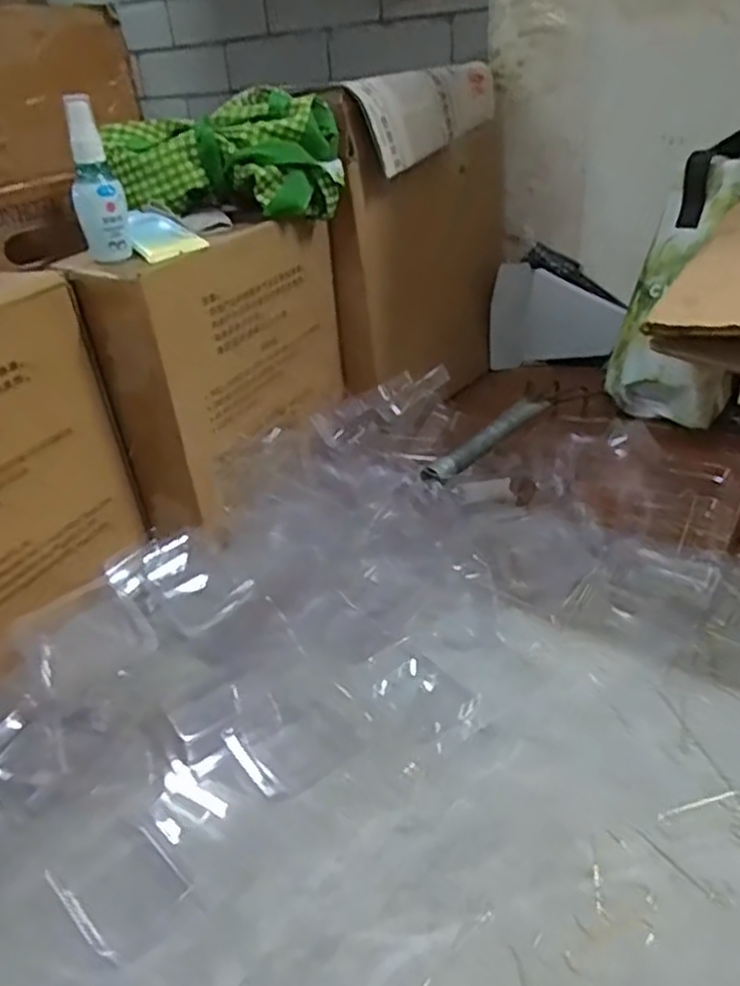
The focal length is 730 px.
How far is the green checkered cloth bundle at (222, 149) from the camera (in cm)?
69.3
